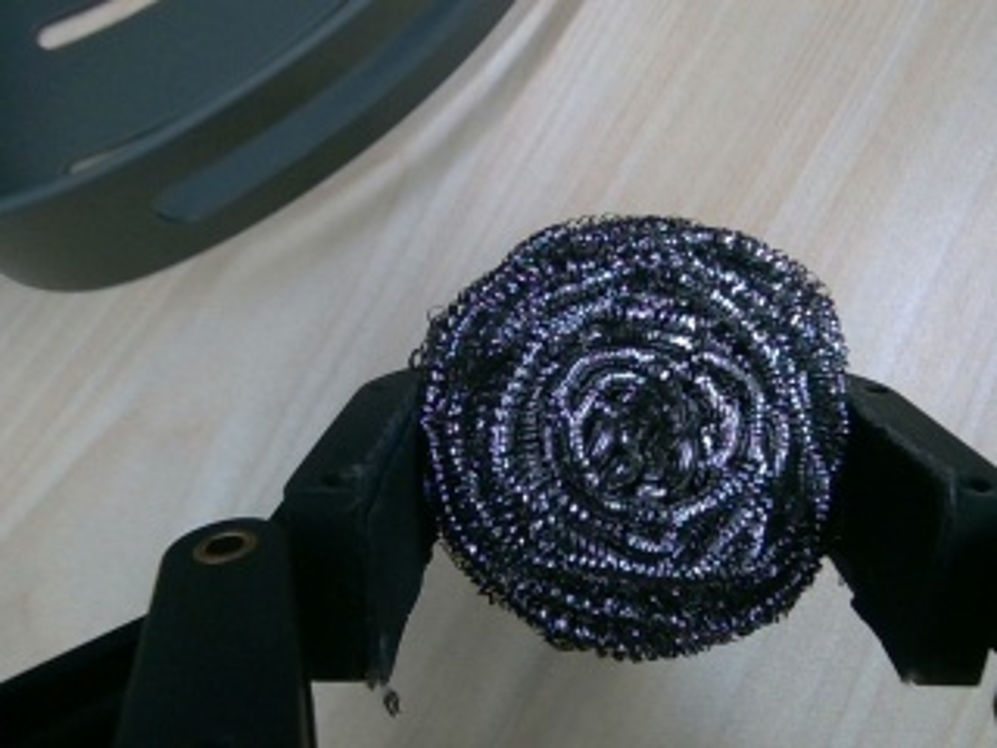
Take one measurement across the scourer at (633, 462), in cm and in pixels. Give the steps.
Real span ≈ 4.8 cm
Endpoints: (624, 221), (641, 660)
Span in pixels = √((641 - 624)² + (660 - 221)²) = 439 px
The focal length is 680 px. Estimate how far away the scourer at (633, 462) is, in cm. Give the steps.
Distance from the camera = focal length × real span / span in pixels = 680 × 4.8 / 439 = 7.4 cm
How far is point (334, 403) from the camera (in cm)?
15.8
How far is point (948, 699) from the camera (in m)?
0.148
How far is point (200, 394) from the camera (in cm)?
15.7
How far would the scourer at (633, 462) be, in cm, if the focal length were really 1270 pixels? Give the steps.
Distance from the camera = focal length × real span / span in pixels = 1270 × 4.8 / 439 = 13.9 cm
